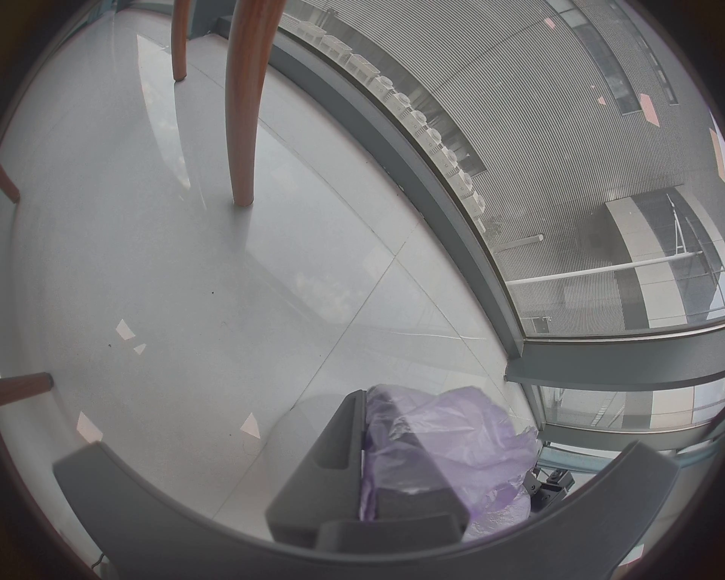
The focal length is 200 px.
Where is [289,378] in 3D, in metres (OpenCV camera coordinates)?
(-0.098, 0.119, 0.244)

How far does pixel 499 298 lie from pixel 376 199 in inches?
17.17

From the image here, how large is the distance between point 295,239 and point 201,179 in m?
0.164

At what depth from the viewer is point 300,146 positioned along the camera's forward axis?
280 millimetres

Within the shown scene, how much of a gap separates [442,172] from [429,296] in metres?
0.285

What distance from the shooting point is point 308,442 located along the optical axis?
0.243 m

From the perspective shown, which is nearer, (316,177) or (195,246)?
(195,246)

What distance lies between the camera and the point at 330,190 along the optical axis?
0.995ft

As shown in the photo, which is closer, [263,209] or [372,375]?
[263,209]

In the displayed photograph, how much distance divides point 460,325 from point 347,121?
52.6cm

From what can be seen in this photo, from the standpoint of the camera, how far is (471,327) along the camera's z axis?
1.601ft

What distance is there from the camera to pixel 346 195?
12.52 inches

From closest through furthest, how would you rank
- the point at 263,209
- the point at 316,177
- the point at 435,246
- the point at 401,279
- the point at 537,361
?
the point at 263,209, the point at 316,177, the point at 401,279, the point at 435,246, the point at 537,361

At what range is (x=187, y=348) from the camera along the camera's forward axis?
182 millimetres

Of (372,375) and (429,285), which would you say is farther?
(429,285)

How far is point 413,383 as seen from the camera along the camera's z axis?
360 mm

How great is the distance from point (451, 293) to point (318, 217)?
0.346 metres

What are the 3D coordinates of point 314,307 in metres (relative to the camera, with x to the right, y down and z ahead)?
(-0.067, 0.024, 0.274)

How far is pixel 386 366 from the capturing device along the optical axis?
1.081ft

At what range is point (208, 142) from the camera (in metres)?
0.201

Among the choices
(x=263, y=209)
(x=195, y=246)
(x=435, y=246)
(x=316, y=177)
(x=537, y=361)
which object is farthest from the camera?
(x=537, y=361)

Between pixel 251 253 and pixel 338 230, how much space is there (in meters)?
0.137

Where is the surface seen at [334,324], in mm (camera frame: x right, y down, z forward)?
(-41, 49, 287)
